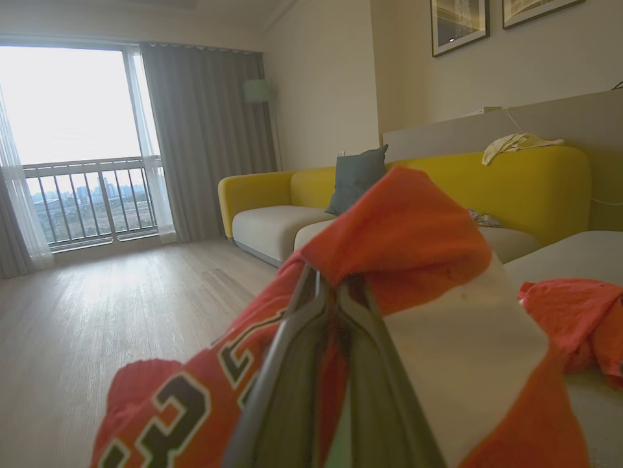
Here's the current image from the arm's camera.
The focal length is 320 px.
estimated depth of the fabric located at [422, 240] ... 0.09 m.
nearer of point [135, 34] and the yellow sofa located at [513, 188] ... The yellow sofa located at [513, 188].
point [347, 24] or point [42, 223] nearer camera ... Point [347, 24].
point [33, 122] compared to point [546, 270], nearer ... Point [546, 270].
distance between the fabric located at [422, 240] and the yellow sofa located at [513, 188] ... 1.41 m.
